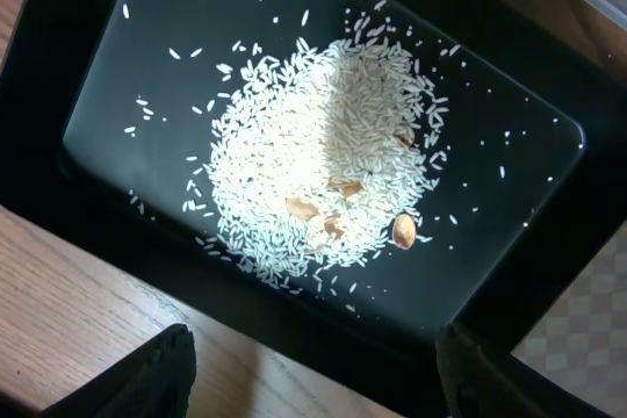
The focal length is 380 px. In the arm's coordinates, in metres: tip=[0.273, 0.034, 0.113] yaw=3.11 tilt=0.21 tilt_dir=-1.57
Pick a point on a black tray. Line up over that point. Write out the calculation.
Black tray: pixel (58, 179)
Going straight down, the gripper lands at: (312, 219)
Gap right in the picture ≈ -0.142 m
Gap up in the picture ≈ 0.021 m
Picture right, in the arm's axes = (cos(yaw), sin(yaw)) = (cos(3.11), sin(3.11)) = (-1.000, 0.032)
Picture up, in the arm's axes = (-sin(yaw), cos(yaw)) = (-0.032, -1.000)
Move = gap right × picture right + gap up × picture up = -0.142 × (-1.000, 0.032) + 0.021 × (-0.032, -1.000) = (0.141, -0.026) m
Target = tip + move = (0.273, 0.034) + (0.141, -0.026) = (0.414, 0.008) m
Length of the move = √(0.141² + (-0.026)²) = 0.143 m
Lined up to begin with (within 0.02 m)? 0.143 ≥ 0.02, so no
